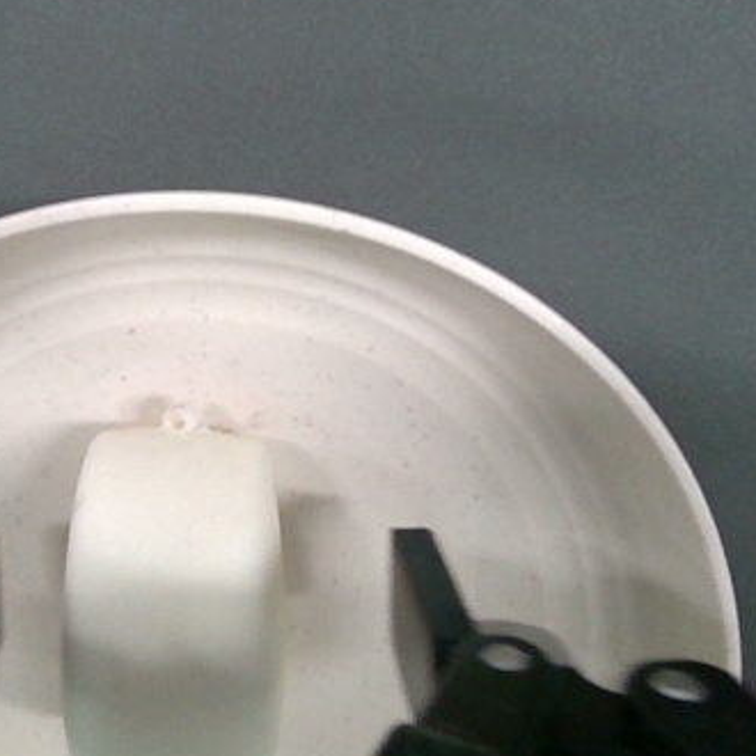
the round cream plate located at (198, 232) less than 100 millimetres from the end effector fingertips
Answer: yes
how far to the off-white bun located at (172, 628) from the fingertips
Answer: 20 millimetres
